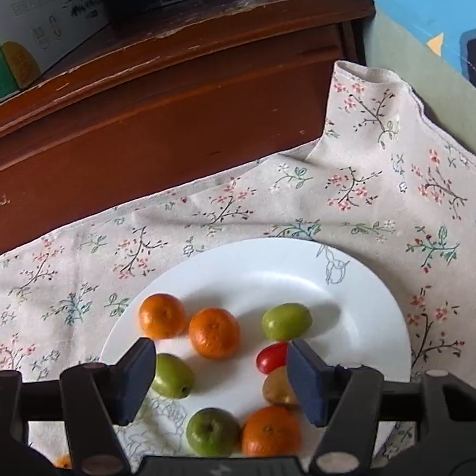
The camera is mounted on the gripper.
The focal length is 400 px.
Sliding the smaller orange at (x=160, y=312) straight sideways out of the frame, which way is the longer trip, right or left? right
From the camera's view, which side of the oval green fruit at (x=285, y=322) should you push, right or left, to slide it away from the smaller orange at (x=160, y=312)? left
